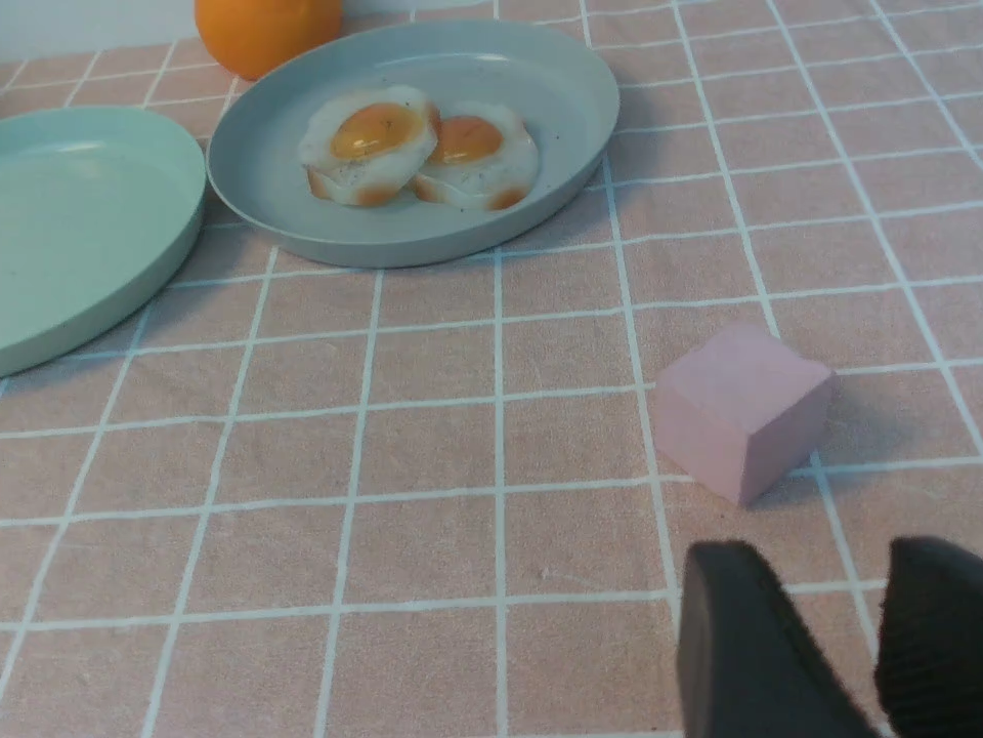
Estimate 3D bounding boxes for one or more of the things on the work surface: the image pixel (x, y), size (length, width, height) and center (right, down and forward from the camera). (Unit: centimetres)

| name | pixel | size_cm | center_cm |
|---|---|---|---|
| pink cube | [741, 409] | [3.6, 3.5, 3.6] | [7.2, 1.6, 27.5] |

